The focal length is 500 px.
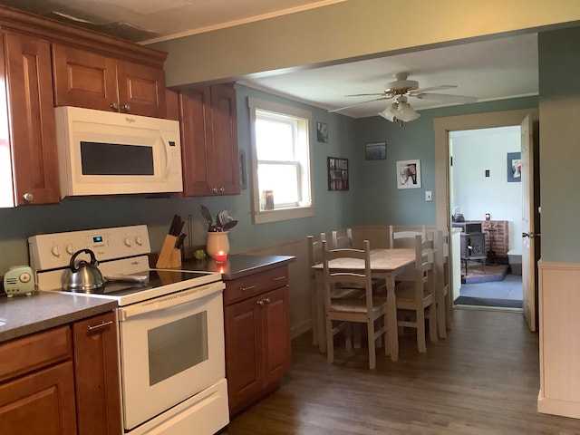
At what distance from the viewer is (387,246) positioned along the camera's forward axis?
596 cm

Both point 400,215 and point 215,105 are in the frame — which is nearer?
point 215,105

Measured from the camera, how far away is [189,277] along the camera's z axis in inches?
104

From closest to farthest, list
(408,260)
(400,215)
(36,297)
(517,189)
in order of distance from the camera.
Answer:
(36,297), (408,260), (400,215), (517,189)

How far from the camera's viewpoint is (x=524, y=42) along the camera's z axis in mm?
3207

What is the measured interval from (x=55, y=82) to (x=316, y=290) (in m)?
2.61

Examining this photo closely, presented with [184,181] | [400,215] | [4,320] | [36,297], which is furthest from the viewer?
[400,215]

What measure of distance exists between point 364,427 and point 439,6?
7.27ft

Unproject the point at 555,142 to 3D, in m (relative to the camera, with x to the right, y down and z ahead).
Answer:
(1.53, -0.43, 2.85)

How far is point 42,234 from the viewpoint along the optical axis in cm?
250

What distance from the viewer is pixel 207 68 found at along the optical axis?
9.08 ft

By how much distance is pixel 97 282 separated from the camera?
2447mm

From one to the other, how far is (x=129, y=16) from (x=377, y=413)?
103 inches

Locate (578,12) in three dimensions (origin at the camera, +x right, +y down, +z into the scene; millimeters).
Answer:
(1125, -800, 1936)

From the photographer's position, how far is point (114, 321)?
2.15 meters

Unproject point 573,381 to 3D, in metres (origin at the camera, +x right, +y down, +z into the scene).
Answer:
(1.64, 0.95, 2.88)

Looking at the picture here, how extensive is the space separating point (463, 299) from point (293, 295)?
2409 millimetres

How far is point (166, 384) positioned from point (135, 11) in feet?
6.07

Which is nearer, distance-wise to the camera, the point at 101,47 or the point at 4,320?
the point at 4,320

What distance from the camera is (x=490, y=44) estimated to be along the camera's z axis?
325 centimetres

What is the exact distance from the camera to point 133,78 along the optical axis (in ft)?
8.92

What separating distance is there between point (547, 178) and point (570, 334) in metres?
0.91
